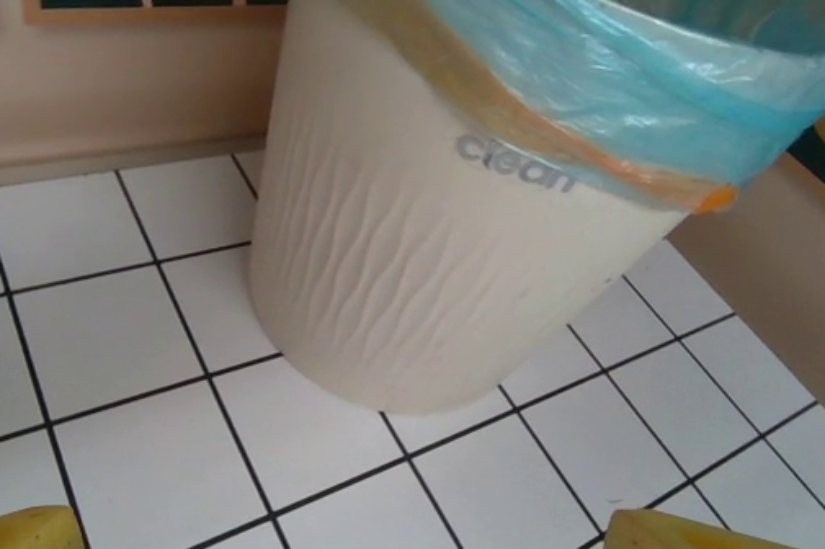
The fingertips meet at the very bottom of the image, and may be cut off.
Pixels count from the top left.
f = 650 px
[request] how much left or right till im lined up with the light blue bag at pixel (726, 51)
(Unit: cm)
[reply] 12.4 centimeters right
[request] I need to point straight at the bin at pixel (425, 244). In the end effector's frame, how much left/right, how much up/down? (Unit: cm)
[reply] 4.0 centimeters right, 3.7 centimeters down
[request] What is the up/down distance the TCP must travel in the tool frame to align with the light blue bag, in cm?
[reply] 5.4 centimeters up
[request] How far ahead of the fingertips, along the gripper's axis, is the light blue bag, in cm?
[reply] About 15.2 centimeters
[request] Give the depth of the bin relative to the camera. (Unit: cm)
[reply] About 30.3 centimeters
